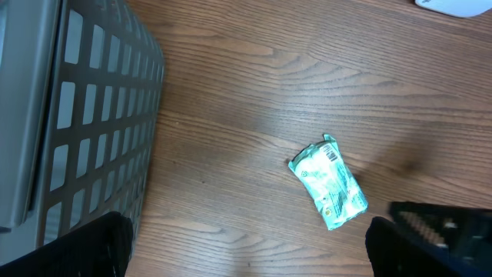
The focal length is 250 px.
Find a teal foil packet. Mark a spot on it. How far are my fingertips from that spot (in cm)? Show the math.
Where the fingertips would meet: at (244, 228), depth ≈ 9.5 cm
Teal foil packet: at (317, 165), depth ≈ 35.7 cm
Forward = object depth - fingertip depth = 35.7 - 9.5 = 26.2 cm
Right of the fingertips ≈ 10.0 cm
Down from the fingertips ≈ 0.4 cm
Total distance = sqrt(forward^2 + right^2 + down^2) = sqrt(26.2^2 + 10.0^2 + 0.4^2) = 28.0 cm
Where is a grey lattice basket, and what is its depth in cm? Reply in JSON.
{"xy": [104, 83], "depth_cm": 17.2}
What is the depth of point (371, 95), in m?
0.365
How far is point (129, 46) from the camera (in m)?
0.205
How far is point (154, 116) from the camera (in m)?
0.336
